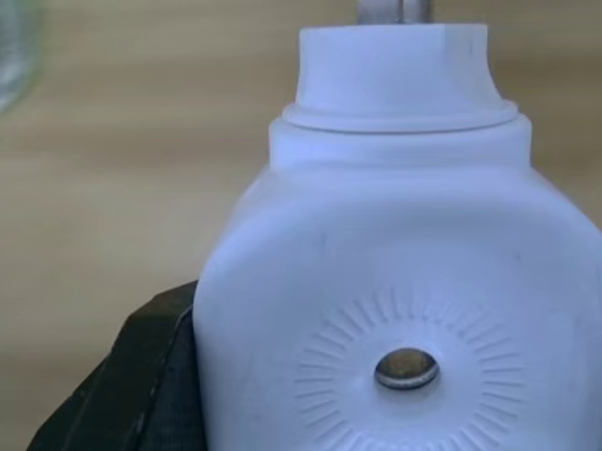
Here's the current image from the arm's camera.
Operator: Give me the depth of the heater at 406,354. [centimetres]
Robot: 8.4 centimetres.
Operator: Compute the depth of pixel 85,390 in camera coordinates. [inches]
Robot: 2.8 inches.
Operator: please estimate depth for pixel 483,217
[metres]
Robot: 0.073 metres.
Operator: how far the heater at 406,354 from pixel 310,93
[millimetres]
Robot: 37 millimetres.
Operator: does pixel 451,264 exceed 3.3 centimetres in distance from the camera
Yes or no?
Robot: Yes.
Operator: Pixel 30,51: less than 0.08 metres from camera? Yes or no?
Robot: No.
